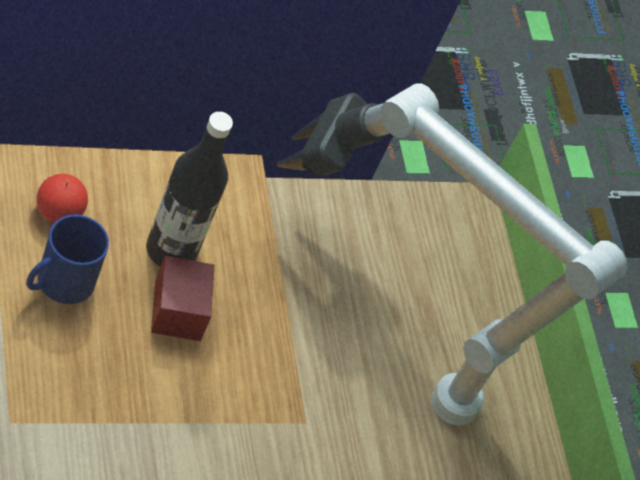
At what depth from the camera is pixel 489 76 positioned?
4.155m

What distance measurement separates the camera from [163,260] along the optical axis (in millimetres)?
2841

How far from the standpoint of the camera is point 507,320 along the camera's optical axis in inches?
106.67

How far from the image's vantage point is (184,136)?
11.617 ft

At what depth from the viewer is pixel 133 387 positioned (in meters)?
2.780

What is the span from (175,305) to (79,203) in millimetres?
208

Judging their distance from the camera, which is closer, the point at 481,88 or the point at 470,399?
the point at 470,399

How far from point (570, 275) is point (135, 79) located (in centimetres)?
108.1

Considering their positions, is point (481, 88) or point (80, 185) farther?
point (481, 88)

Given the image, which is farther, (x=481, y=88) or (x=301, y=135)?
(x=481, y=88)

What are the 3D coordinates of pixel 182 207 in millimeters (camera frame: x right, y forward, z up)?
(-187, 2789, 44)

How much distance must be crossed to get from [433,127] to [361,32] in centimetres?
73.8

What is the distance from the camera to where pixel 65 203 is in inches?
112.19

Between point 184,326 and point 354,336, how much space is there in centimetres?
26.0

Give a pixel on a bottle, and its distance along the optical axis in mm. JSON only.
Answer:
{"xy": [191, 196], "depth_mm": 2765}

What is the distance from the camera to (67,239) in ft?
9.300

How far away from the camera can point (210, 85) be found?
3433 millimetres

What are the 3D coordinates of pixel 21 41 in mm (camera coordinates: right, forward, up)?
(-474, 3254, 315)
